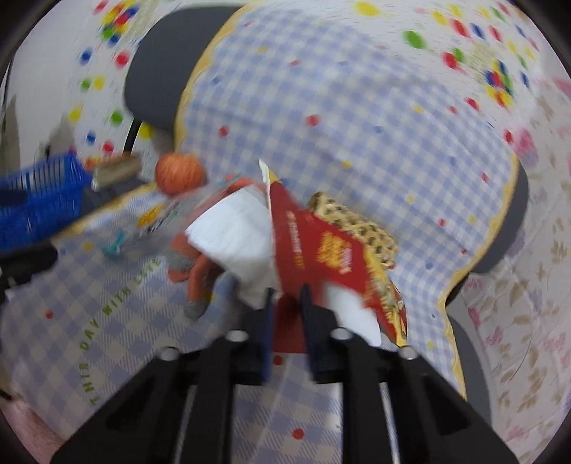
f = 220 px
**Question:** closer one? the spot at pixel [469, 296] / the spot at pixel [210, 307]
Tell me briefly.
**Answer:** The spot at pixel [210, 307] is nearer the lens.

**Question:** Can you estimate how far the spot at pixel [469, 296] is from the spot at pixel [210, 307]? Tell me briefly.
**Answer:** Roughly 0.693 m.

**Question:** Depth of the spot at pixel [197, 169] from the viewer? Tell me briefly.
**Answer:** It's 0.296 m away.

